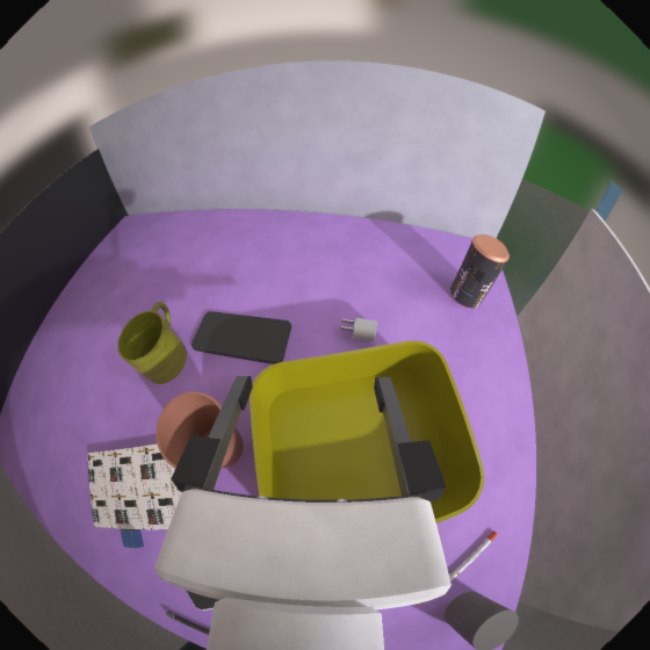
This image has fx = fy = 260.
* **front-most of pixel (520,250), the pen near (471,556):** The pen near (471,556).
* **front-most of the plug near (361,329), the bin near (349,430):** The bin.
* **front-most of the book near (131,489), the mug near (145,338):** The book.
